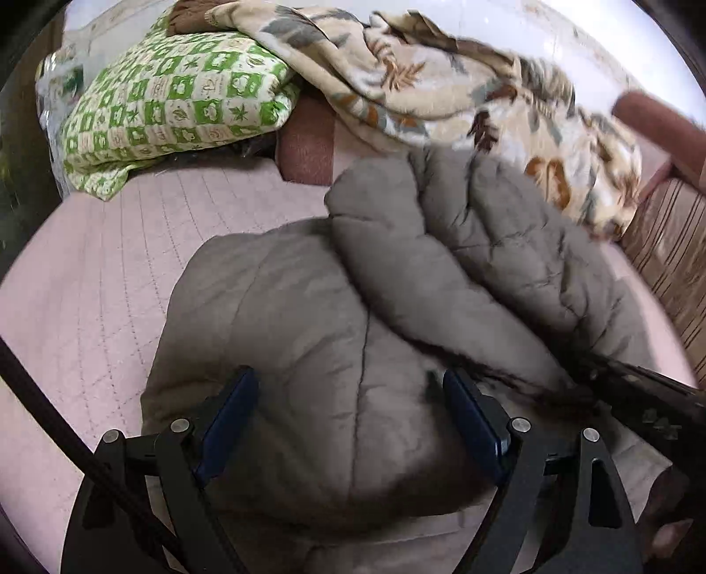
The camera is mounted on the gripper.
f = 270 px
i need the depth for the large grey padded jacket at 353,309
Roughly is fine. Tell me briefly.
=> It's 0.14 m away.
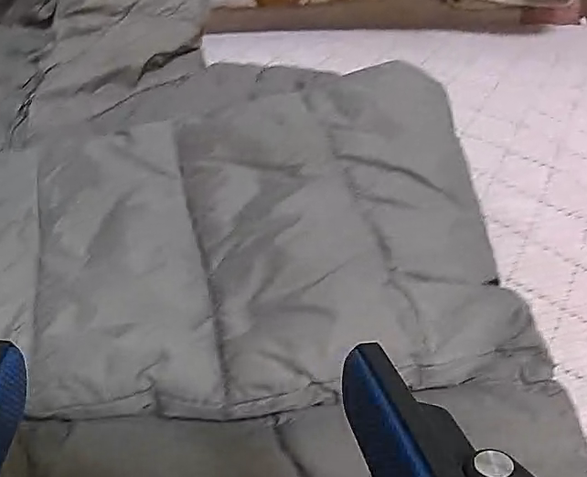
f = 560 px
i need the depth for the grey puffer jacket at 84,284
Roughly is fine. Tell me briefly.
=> It's 0.22 m away.
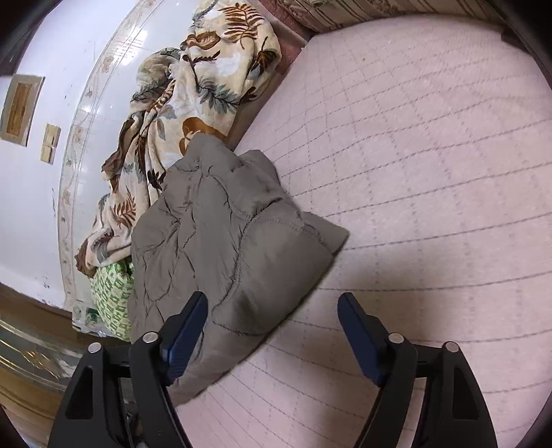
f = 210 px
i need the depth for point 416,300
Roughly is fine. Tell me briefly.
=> It's 0.11 m away.
